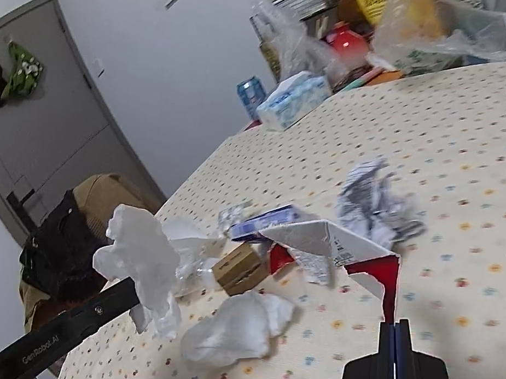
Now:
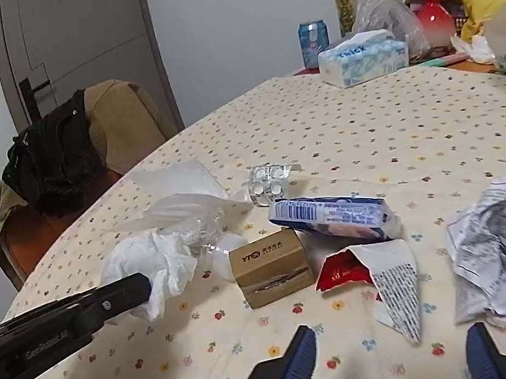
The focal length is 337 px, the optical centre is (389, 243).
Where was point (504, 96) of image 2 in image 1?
[407, 96]
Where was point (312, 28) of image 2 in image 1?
[247, 86]
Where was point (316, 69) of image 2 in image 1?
[259, 120]
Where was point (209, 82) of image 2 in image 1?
[178, 154]
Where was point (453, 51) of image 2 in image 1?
[370, 67]
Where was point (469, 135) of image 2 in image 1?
[374, 139]
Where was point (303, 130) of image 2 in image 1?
[255, 175]
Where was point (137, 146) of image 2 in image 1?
hidden
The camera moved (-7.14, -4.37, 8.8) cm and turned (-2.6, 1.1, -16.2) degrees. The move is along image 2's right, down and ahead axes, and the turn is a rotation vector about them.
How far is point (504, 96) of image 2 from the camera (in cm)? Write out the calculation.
Same point in image 1: (407, 96)
Lens distortion: too large to triangulate
Depth by eye ≈ 42.6 cm
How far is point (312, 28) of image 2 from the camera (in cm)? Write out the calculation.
Same point in image 1: (247, 86)
Lens distortion: too large to triangulate
Depth by eye ≈ 60.0 cm
